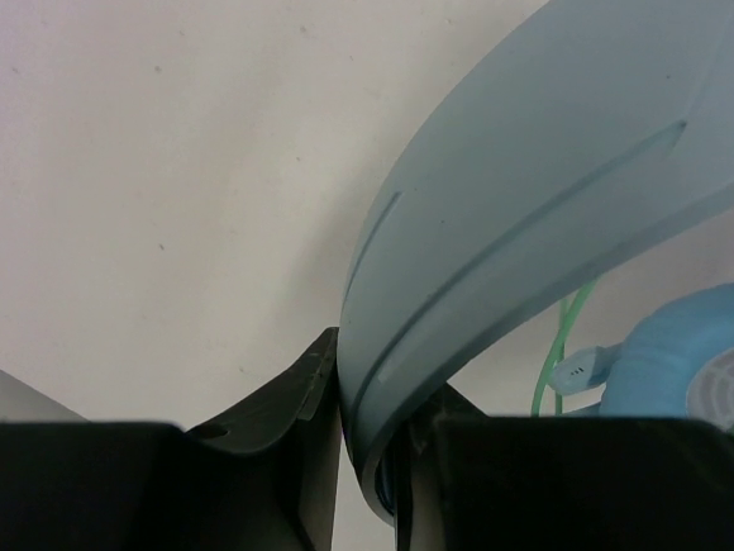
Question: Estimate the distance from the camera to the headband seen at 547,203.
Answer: The headband seen at 547,203 is at a depth of 7.2 centimeters.

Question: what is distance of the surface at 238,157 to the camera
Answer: The surface at 238,157 sits 33.0 centimeters from the camera.

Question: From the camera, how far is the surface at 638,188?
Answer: The range from the camera to the surface at 638,188 is 6.5 centimeters.

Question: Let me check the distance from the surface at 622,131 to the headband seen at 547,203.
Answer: The headband seen at 547,203 lies at a distance from the surface at 622,131 of about 1.4 centimeters.

